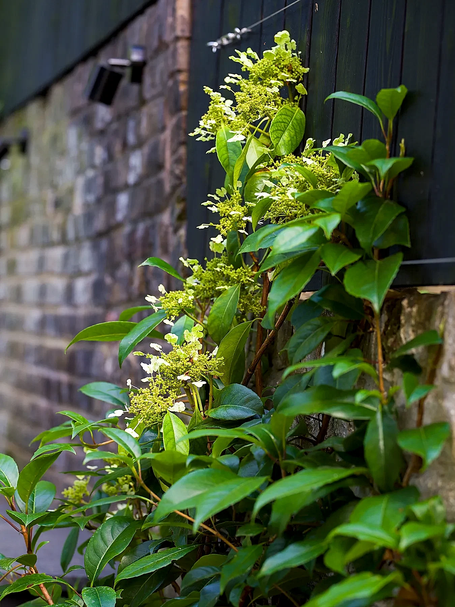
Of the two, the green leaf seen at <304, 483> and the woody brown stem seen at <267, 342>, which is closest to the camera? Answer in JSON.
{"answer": "green leaf"}
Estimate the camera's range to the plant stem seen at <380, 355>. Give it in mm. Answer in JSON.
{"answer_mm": 1217}
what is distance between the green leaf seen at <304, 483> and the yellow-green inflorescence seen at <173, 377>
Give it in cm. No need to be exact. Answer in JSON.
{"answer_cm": 37}
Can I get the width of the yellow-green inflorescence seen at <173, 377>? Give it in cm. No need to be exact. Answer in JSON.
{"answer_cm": 10}
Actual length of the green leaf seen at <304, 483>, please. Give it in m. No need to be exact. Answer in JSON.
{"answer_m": 0.13}
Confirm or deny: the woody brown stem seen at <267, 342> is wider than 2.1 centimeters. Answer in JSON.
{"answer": false}
